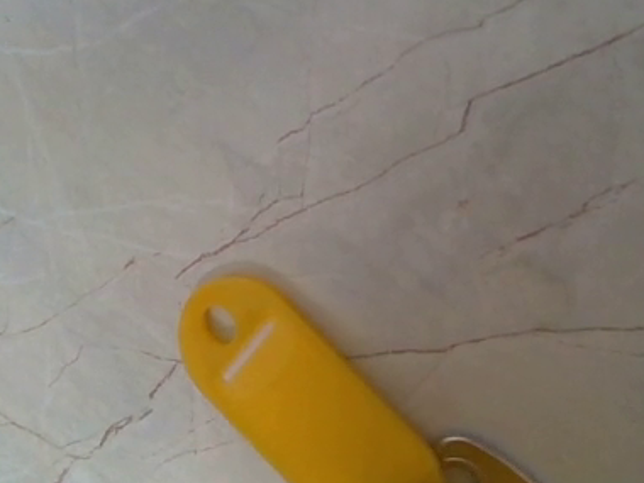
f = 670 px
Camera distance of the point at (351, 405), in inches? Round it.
4 inches.
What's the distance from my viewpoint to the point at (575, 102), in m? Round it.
0.07 metres.
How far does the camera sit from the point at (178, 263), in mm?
102 millimetres.
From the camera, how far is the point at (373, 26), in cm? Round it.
8 centimetres.
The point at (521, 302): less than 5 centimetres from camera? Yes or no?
No.
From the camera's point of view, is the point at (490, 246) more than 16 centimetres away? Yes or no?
No.
